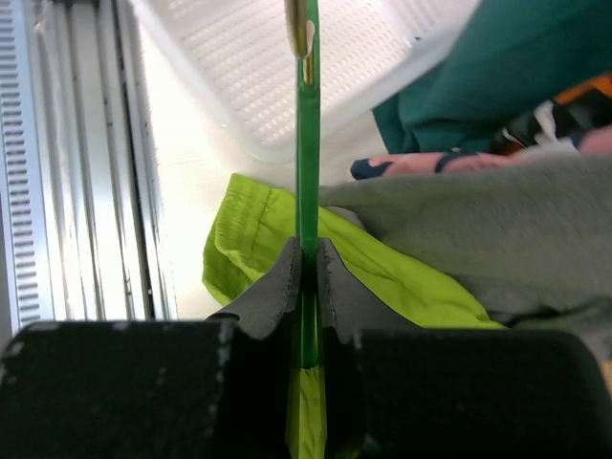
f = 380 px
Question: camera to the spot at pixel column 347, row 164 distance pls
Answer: ~48.5 centimetres

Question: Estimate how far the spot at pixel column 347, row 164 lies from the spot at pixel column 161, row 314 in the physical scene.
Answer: ~28.7 centimetres

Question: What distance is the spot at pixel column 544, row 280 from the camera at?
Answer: ~27.6 centimetres

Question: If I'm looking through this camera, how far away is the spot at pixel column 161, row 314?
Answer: ~41.3 centimetres

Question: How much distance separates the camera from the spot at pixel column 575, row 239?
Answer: ~20.6 centimetres

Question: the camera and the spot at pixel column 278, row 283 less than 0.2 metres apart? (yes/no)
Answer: yes

